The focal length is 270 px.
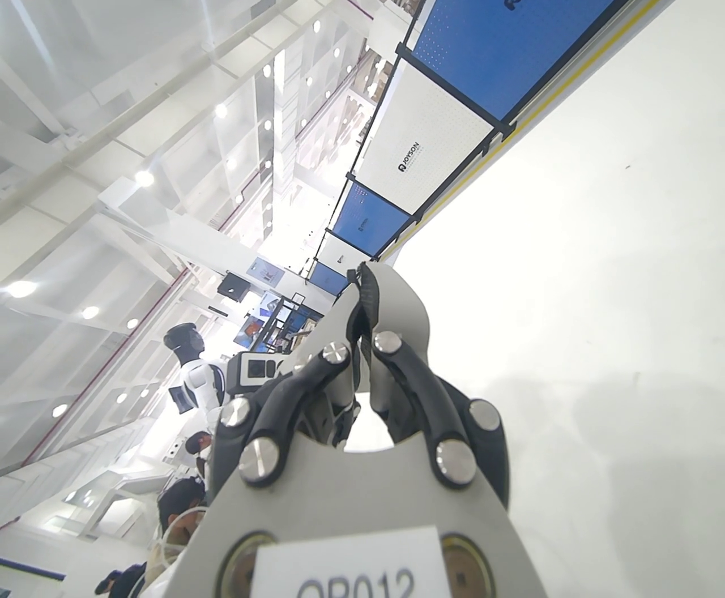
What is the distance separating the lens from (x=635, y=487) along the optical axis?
4.59 inches

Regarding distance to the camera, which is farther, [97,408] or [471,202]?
[97,408]

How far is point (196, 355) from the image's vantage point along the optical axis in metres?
1.523

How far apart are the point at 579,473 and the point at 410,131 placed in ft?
8.822

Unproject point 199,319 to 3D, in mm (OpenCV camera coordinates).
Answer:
(-4226, 877, 6322)

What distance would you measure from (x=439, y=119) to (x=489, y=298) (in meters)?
2.409

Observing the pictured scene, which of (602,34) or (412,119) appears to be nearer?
(602,34)

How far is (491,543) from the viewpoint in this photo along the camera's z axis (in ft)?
0.173

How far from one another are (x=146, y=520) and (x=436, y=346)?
7598mm

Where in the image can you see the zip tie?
[351, 276]

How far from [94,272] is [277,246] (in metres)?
3.537

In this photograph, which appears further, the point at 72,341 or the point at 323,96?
the point at 323,96

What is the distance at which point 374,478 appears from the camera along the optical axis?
0.061m

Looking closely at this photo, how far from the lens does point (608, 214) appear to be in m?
0.204

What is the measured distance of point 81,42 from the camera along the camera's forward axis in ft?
11.341

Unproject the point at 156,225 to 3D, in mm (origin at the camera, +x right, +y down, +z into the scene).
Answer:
(-3929, -1094, 4647)

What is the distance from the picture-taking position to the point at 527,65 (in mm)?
1705

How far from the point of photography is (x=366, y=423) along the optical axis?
0.393 meters
